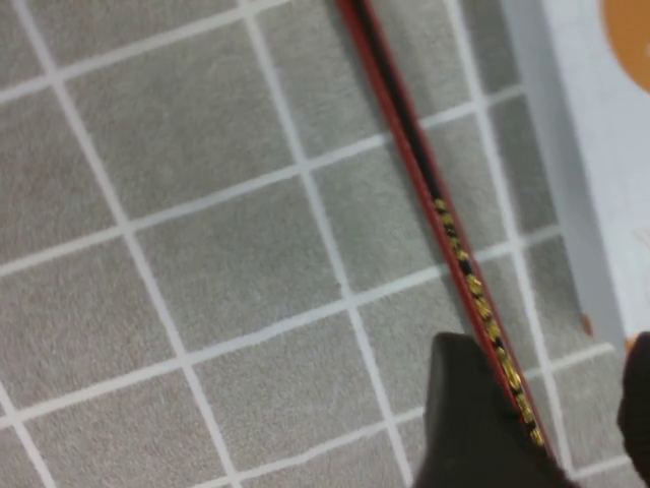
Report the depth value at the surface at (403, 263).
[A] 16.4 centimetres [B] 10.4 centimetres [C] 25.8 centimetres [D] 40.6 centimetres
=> [A]
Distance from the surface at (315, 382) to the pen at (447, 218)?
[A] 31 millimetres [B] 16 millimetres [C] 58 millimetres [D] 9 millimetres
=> [C]
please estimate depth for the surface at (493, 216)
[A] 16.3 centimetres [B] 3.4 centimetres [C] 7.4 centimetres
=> [A]
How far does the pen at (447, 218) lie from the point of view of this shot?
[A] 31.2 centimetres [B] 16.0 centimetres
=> [B]
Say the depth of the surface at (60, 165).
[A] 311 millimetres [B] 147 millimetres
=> [B]
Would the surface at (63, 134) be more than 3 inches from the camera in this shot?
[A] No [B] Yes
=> [B]
